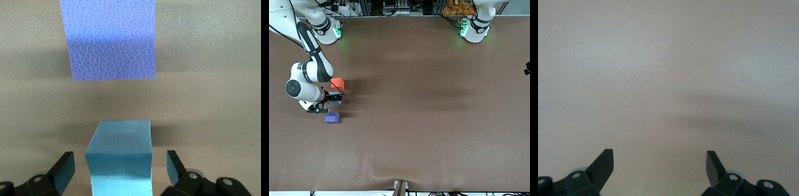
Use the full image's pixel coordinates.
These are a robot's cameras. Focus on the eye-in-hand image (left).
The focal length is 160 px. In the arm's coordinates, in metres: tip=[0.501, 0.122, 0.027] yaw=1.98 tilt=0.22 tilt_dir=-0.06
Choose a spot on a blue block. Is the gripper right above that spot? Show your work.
Blue block: pixel (120, 159)
Where the gripper would land: (121, 156)
Gap right in the picture ≈ 0.004 m
Gap up in the picture ≈ 0.019 m
Picture right, in the arm's axes = (cos(yaw), sin(yaw)) = (cos(1.98), sin(1.98)) = (-0.398, 0.917)
Picture up, in the arm's axes = (-sin(yaw), cos(yaw)) = (-0.917, -0.398)
Move = gap right * picture right + gap up * picture up = 0.004 * (-0.398, 0.917) + 0.019 * (-0.917, -0.398) = (-0.019, -0.004) m
Target = tip + move = (0.501, 0.122) + (-0.019, -0.004) = (0.482, 0.118) m
Length of the move = sqrt((-0.019)^2 + (-0.004)^2) = 0.019 m
Lined up (within 0.02 m)? 0.019 < 0.02, so yes
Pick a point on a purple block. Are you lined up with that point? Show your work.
Purple block: pixel (110, 38)
Where the gripper would land: (121, 156)
Gap right in the picture ≈ 0.002 m
Gap up in the picture ≈ 0.113 m
Picture right, in the arm's axes = (cos(yaw), sin(yaw)) = (cos(1.98), sin(1.98)) = (-0.398, 0.917)
Picture up, in the arm's axes = (-sin(yaw), cos(yaw)) = (-0.917, -0.398)
Move = gap right * picture right + gap up * picture up = 0.002 * (-0.398, 0.917) + 0.113 * (-0.917, -0.398) = (-0.104, -0.043) m
Target = tip + move = (0.501, 0.122) + (-0.104, -0.043) = (0.397, 0.079) m
Length of the move = sqrt((-0.104)^2 + (-0.043)^2) = 0.113 m
Lined up (within 0.02 m)? 0.113 >= 0.02, so no
